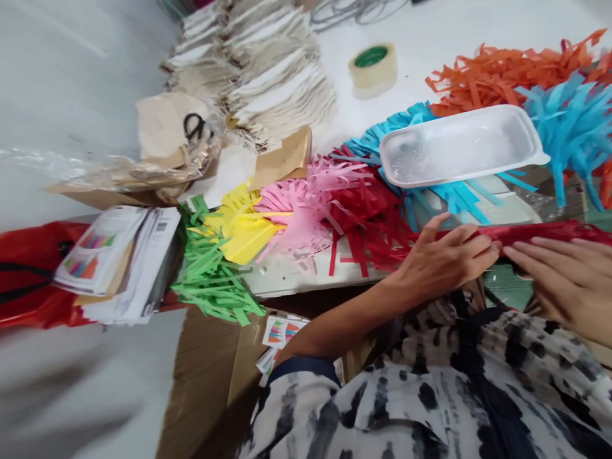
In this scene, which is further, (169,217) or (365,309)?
(169,217)

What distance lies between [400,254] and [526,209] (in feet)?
0.667

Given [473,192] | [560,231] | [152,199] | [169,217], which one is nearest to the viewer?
[560,231]

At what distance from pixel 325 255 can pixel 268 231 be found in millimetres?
135

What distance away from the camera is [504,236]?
0.230 metres

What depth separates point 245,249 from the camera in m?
0.439

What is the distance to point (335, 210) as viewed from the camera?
336 mm

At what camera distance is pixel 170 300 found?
613 mm

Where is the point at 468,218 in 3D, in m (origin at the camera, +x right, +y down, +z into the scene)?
(0.250, -0.023, 0.265)

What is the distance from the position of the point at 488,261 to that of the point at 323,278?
26.6 cm

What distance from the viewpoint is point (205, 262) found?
475 mm

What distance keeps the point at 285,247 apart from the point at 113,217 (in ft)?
1.600

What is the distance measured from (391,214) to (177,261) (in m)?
0.628

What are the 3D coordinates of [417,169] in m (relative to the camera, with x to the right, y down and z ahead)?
(0.175, -0.126, 0.288)

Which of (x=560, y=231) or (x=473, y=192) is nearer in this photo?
(x=560, y=231)

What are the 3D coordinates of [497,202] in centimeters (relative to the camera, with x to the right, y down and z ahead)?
(28.9, -5.5, 25.0)

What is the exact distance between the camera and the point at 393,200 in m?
0.322

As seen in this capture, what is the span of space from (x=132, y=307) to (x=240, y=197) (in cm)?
40.7

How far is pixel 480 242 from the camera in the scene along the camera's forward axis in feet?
0.671

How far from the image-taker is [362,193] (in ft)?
1.094

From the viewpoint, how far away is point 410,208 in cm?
31.7

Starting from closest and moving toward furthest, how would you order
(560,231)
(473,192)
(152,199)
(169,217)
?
(560,231) → (473,192) → (169,217) → (152,199)
